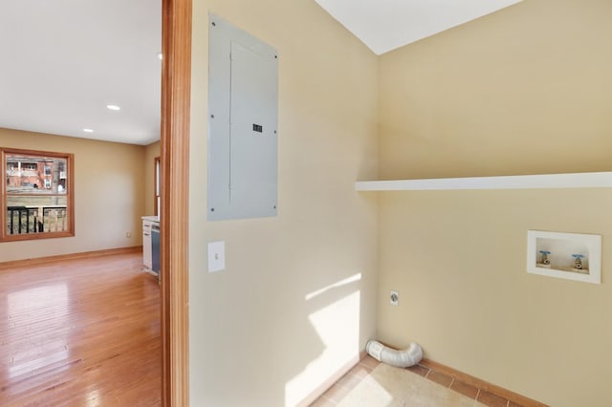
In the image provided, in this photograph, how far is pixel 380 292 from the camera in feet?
7.57

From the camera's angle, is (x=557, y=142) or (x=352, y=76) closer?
(x=557, y=142)

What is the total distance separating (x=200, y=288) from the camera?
3.83ft

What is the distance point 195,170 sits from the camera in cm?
113

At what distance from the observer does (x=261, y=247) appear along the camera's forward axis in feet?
4.66

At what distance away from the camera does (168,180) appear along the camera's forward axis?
1.07 m

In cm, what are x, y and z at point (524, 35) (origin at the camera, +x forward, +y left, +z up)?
(170, -132, 101)

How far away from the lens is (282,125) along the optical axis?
1.50m

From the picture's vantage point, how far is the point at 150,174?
6.54 meters

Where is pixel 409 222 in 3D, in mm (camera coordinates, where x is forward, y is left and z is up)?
(2146, -791, -142)

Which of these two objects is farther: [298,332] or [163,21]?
[298,332]

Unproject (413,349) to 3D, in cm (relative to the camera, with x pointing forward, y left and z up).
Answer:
(207, -79, -107)

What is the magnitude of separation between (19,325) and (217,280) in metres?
3.04

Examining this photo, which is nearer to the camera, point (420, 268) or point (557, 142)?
point (557, 142)

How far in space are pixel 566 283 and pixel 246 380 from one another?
1811 mm

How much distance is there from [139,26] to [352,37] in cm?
154

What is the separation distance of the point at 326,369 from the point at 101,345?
200cm

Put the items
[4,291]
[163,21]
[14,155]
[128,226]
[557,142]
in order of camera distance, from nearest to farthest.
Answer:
[163,21], [557,142], [4,291], [14,155], [128,226]

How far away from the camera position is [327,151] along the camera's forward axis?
70.9 inches

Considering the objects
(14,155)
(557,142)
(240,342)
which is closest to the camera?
(240,342)

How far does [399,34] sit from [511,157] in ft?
3.74

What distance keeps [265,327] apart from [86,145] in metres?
6.41

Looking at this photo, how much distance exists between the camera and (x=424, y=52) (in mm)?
2090
